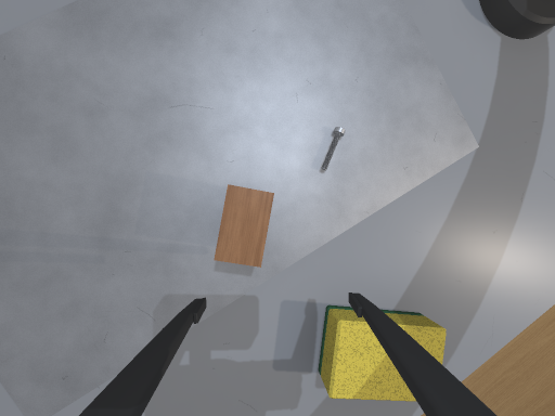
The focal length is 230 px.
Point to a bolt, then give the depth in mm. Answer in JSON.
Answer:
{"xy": [333, 145], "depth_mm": 196}

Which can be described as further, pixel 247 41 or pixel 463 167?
pixel 463 167

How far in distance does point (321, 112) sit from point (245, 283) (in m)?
0.16

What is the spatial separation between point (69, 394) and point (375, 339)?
0.24 m

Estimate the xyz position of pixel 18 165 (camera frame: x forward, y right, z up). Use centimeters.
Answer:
(17.5, -19.3, 3.2)

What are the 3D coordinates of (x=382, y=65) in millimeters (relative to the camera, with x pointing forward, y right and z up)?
(208, 93, 127)

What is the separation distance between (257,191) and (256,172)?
0.163ft

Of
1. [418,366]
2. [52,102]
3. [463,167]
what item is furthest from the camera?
[463,167]

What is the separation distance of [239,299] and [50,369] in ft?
0.49

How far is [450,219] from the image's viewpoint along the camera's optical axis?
0.22 metres

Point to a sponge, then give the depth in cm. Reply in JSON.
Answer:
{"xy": [363, 356], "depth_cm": 17.7}

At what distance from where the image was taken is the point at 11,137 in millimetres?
174

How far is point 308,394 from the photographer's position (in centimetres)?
20.3

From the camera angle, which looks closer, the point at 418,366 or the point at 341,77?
the point at 418,366

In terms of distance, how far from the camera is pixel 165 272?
0.19 metres

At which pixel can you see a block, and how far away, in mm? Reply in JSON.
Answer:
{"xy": [244, 225], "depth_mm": 149}

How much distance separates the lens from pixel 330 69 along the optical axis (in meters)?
0.20

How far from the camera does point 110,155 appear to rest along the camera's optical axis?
0.18 m

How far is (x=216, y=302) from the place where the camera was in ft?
0.63

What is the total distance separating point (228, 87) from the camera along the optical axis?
0.19 metres
